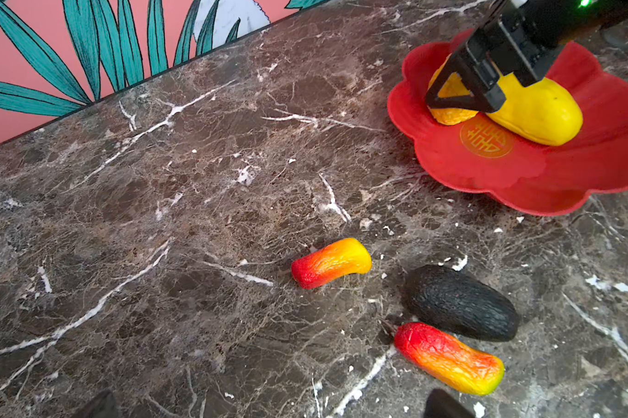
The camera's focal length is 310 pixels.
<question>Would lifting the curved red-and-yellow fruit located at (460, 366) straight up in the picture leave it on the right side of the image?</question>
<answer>yes</answer>
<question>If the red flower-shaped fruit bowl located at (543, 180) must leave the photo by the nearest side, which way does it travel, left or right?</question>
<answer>right</answer>
